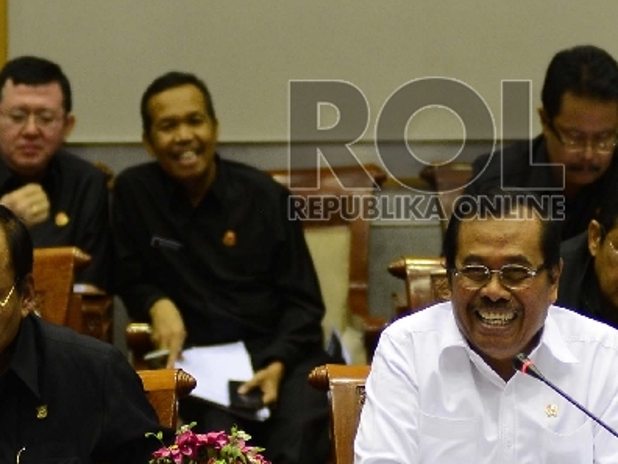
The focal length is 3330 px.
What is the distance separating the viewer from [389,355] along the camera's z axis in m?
5.75

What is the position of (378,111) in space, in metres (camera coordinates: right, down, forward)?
(0.23, -0.39, 10.92)

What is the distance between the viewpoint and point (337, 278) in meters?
10.2

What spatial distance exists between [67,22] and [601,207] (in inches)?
150

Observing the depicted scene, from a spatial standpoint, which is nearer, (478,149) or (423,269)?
(423,269)

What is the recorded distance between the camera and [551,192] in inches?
363

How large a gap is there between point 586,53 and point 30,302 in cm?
370

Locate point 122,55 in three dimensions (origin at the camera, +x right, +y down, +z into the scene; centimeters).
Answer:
(-61, -58, 1099)

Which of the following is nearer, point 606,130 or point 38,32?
point 606,130

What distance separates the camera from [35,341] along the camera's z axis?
569 centimetres

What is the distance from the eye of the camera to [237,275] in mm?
9519

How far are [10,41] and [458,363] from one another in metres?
5.42

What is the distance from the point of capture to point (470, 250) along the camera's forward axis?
5723mm

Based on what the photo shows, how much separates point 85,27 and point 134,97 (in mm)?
284

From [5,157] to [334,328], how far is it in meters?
1.09

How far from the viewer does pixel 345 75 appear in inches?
432

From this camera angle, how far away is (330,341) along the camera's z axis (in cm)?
956

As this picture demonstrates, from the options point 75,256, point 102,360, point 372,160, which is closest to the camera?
point 102,360

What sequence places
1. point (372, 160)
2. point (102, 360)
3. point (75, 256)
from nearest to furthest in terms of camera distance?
point (102, 360), point (75, 256), point (372, 160)

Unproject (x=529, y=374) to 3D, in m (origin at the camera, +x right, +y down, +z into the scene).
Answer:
(0.34, 0.22, 5.19)

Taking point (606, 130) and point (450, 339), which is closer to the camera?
point (450, 339)

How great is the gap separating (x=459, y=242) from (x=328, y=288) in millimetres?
4444

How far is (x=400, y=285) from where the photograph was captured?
10.8 m
